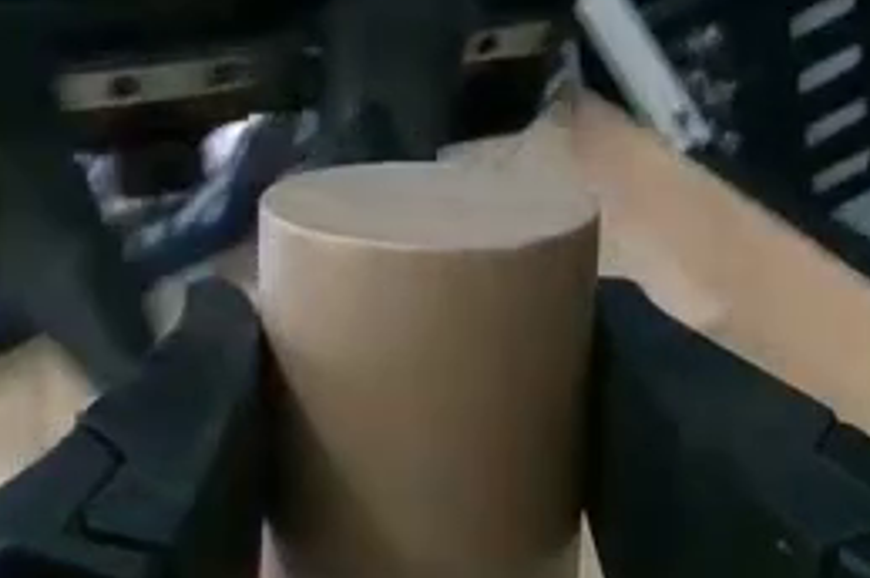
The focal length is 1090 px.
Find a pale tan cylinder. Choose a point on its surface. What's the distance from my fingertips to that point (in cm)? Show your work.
Where the fingertips would meet: pixel (413, 342), depth ≈ 11.0 cm
Pale tan cylinder: pixel (424, 260), depth ≈ 8.1 cm
Forward = object depth − fingertip depth = 8.1 − 11.0 = -2.9 cm
Right of the fingertips ≈ -0.2 cm
Down from the fingertips ≈ -1.1 cm
Distance = √(forward² + right² + down²) = √((-2.9)² + (-0.2)² + (-1.1)²) = 3.1 cm
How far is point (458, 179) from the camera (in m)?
0.101
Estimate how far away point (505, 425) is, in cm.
8.5
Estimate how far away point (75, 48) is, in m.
0.201
